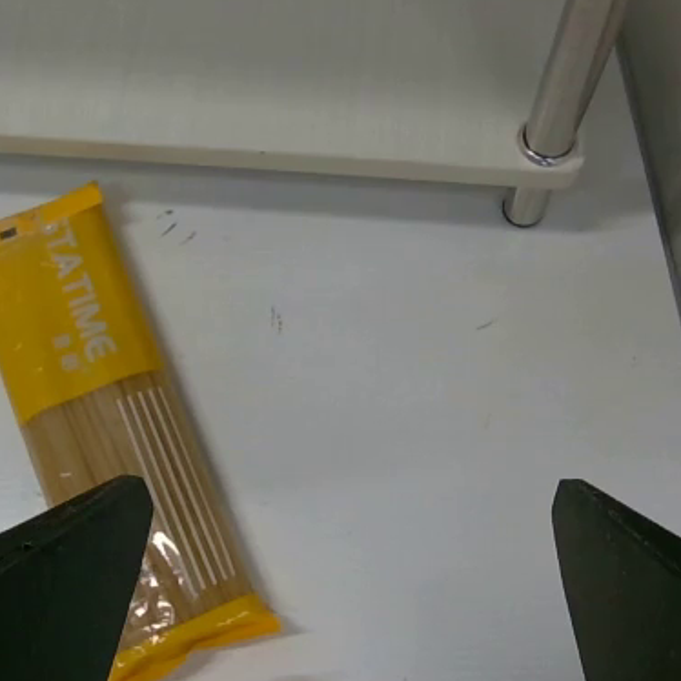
[request] Estimate the distance between the fingertips and the silver leg at column 579, row 59. I need it in centimetres. Return JSON.
[reply] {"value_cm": 24.3}
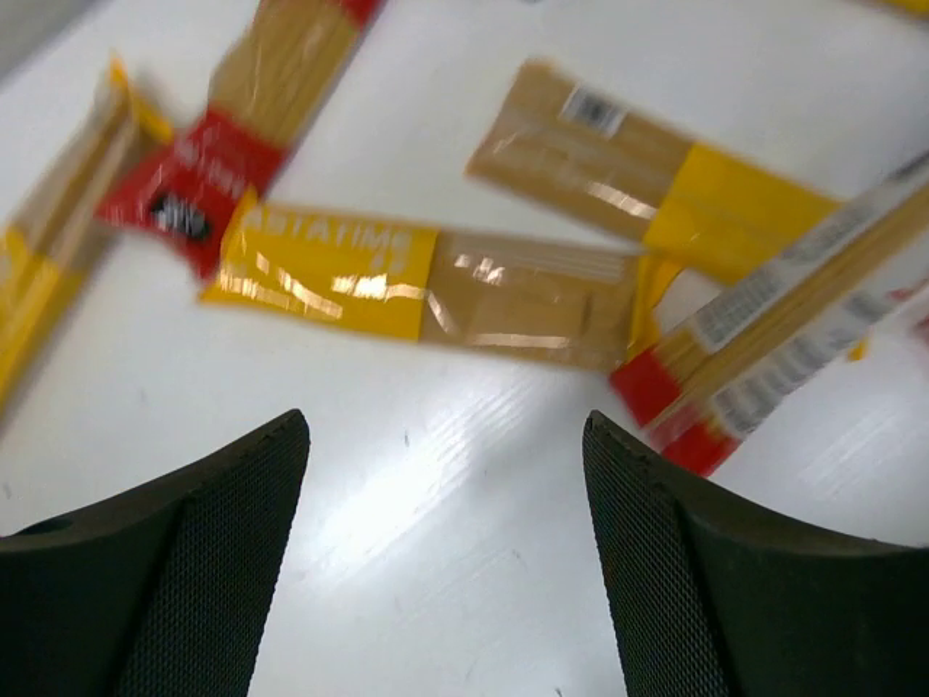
[request] Estimate the distance between the fingertips and the yellow packet at column 421, row 276. I need it in centimetres. Return JSON.
[reply] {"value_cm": 22.1}
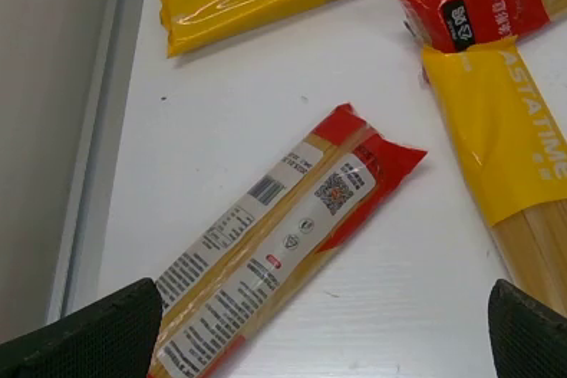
[request] Estimate the distance between the fingertips and the metal rail at column 99, row 91. I need it in centimetres. Return JSON.
[reply] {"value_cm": 43.4}
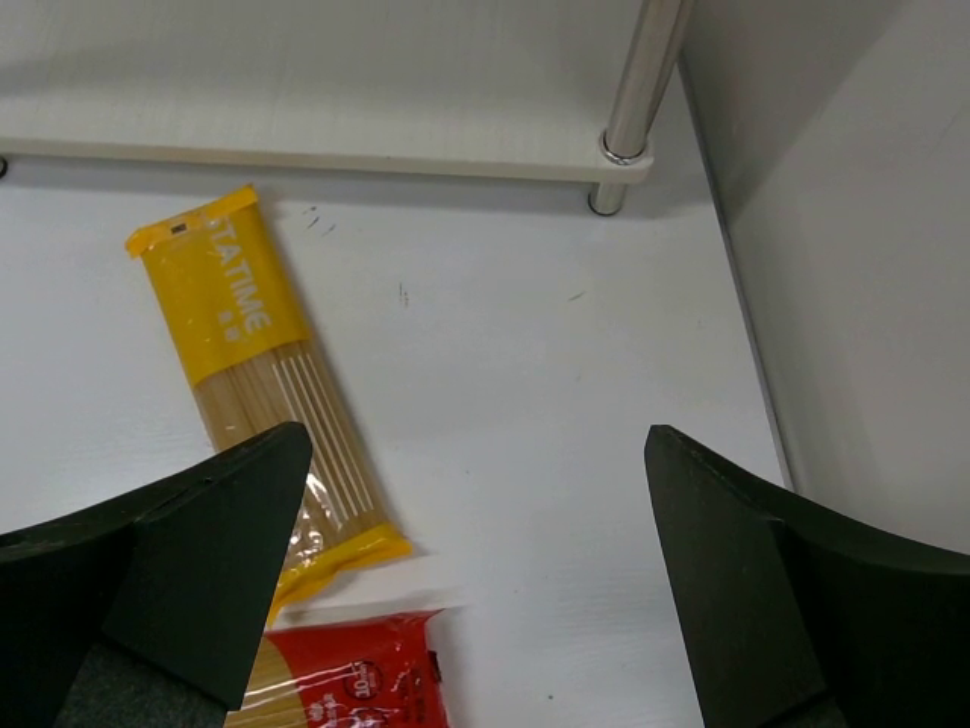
[request] Estimate the distance between the fingertips and the yellow packet at column 265, row 381. I need it in centimetres. Return JSON.
[reply] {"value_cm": 26.3}
